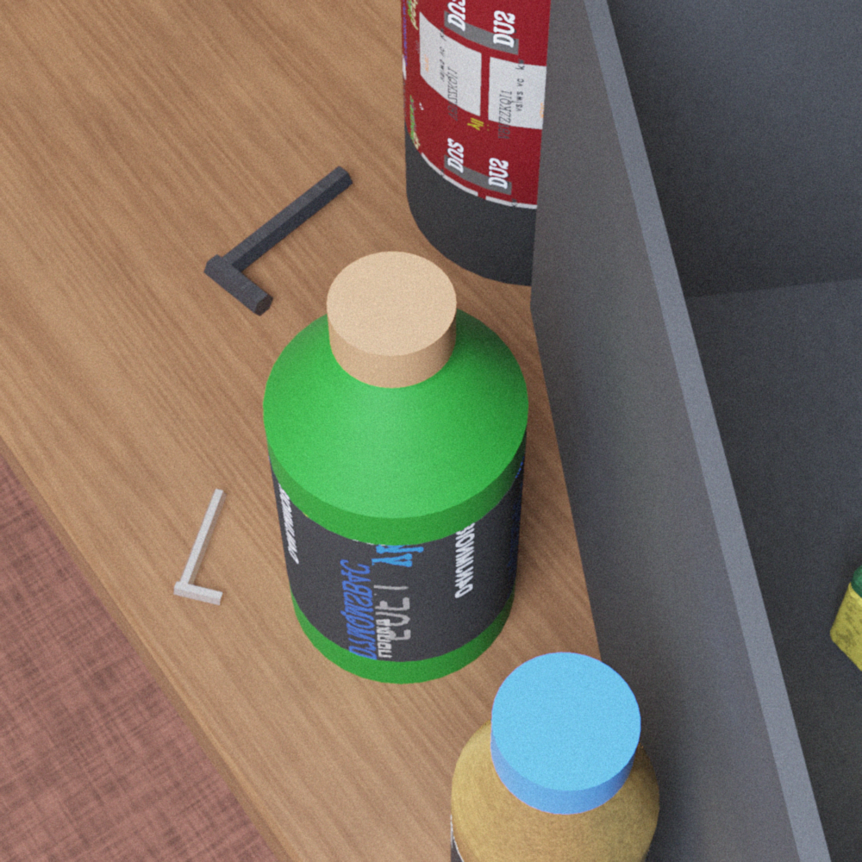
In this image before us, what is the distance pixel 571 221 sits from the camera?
1.564 ft

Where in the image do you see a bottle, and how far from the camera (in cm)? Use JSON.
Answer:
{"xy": [398, 473], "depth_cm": 42.7}

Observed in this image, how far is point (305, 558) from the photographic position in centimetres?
47.0

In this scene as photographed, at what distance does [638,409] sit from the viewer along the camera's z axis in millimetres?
412

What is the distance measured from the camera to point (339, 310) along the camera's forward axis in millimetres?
412

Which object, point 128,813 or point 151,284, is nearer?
point 151,284

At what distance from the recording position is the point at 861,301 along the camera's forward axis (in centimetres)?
58.0

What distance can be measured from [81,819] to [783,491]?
2.508 feet

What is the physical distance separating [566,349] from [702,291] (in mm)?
86

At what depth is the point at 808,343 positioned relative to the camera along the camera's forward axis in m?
0.57

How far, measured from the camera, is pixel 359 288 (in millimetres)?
416

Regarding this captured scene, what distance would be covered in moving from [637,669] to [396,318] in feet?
0.38

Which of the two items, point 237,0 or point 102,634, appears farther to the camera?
point 102,634

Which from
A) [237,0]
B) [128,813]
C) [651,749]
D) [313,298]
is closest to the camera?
[651,749]

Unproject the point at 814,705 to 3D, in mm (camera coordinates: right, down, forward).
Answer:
(108, 78, 504)

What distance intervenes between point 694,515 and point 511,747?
60 mm

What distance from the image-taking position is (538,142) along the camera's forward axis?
529 millimetres

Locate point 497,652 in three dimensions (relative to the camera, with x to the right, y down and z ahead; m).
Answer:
(0.019, 0.064, 0.517)
